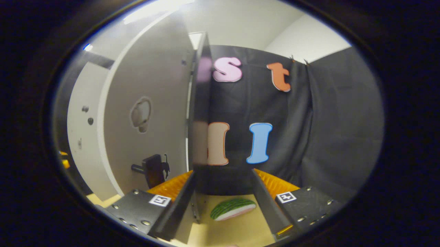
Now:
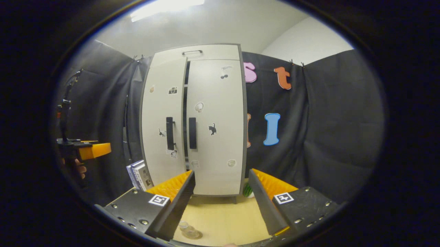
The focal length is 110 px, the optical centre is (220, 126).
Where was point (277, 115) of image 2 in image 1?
[268, 125]
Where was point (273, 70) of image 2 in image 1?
[265, 66]
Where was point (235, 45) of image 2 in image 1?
[200, 31]
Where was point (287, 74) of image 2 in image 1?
[285, 73]
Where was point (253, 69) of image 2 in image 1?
[238, 65]
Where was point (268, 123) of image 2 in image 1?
[254, 135]
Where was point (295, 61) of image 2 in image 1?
[296, 57]
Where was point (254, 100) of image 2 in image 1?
[237, 105]
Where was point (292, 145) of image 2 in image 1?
[286, 164]
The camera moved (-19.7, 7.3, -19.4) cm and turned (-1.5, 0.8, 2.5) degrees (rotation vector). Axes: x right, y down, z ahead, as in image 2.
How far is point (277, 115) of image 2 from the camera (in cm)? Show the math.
Same point in image 1: (268, 125)
Lens distortion: too large to triangulate
Estimated depth ≈ 87.8 cm
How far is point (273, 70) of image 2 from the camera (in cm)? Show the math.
Same point in image 1: (265, 66)
Lens distortion: too large to triangulate
Estimated depth ≈ 84.7 cm
